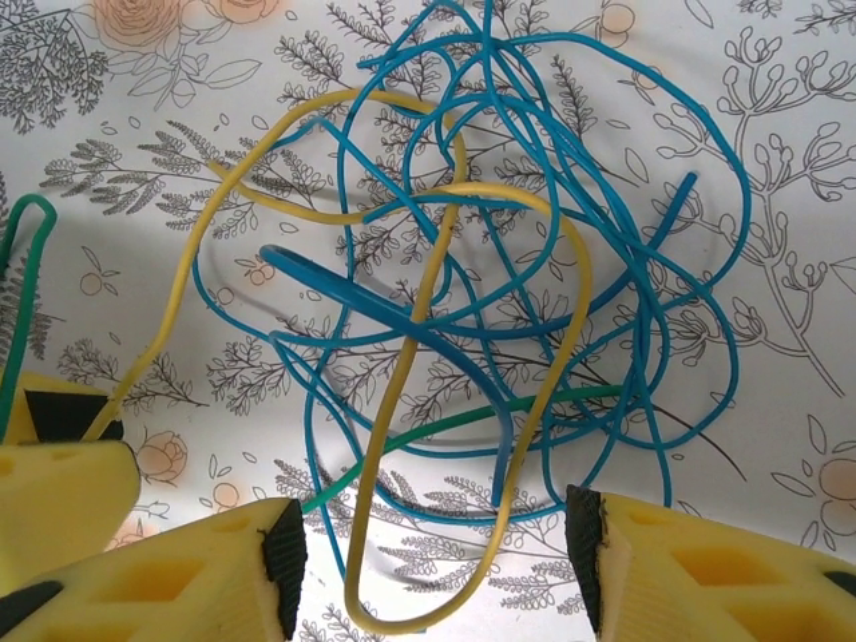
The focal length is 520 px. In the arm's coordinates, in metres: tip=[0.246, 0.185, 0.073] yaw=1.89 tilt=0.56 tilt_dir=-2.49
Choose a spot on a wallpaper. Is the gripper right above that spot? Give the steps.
Wallpaper: pixel (126, 94)
Where the gripper would land: (477, 460)
Offset right in the picture ≈ -0.118 m
Offset up in the picture ≈ 0.124 m
Picture right, in the arm's axes = (cos(yaw), sin(yaw)) = (cos(1.89), sin(1.89)) = (-0.314, 0.949)
Picture up, in the arm's axes = (-sin(yaw), cos(yaw)) = (-0.949, -0.314)
Move = offset right × picture right + offset up × picture up = -0.118 × (-0.314, 0.949) + 0.124 × (-0.949, -0.314) = (-0.081, -0.151) m
Goal = tip + move = (0.246, 0.185) + (-0.081, -0.151) = (0.165, 0.034) m
Distance to move = √((-0.081)² + (-0.151)²) = 0.171 m
Lined up (within 0.02 m)? 0.171 ≥ 0.02, so no
